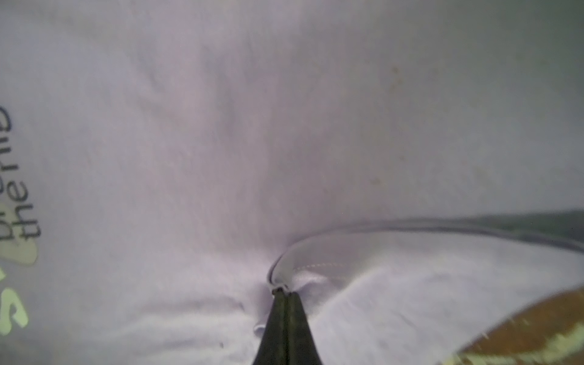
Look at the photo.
Q: depth of the surface at (214, 266)
A: Roughly 11.8 cm.
Q: The surface at (68, 316) is less than 10 cm from camera, true?
A: No
Q: What's the depth of the surface at (187, 217) in this frame?
A: Looks like 11.2 cm.
Q: How far is the surface at (153, 270) from me, looking through this camera?
A: It's about 12.0 cm away.
Q: Distance of the surface at (153, 270) relative to the surface at (214, 266)?
A: Around 3.7 cm.
